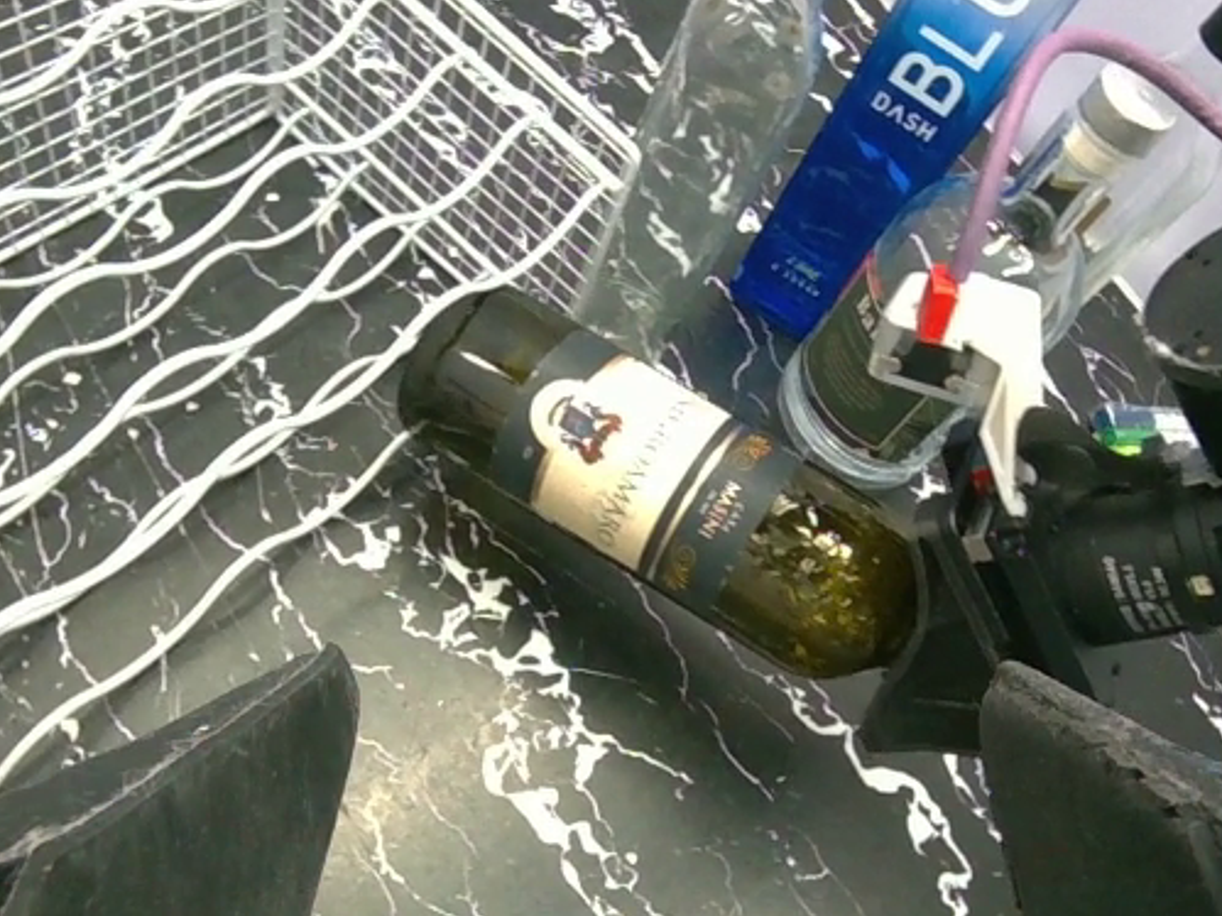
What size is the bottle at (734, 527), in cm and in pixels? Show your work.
True size ≈ 22.0 cm
Endpoints: (421, 335), (910, 635)
Size in the image = sqrt((910 - 421)^2 + (635 - 335)^2) = 574 px
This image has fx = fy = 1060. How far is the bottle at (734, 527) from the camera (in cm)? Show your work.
Distance = focal length * true size / size in the image = 1060 * 22.0 / 574 = 40.6 cm
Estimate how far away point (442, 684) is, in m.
0.45
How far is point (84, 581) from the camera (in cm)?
41.5
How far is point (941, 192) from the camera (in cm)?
45.7
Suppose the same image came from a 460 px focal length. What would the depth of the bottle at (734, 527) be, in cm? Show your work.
Distance = focal length * true size / size in the image = 460 * 22.0 / 574 = 17.6 cm
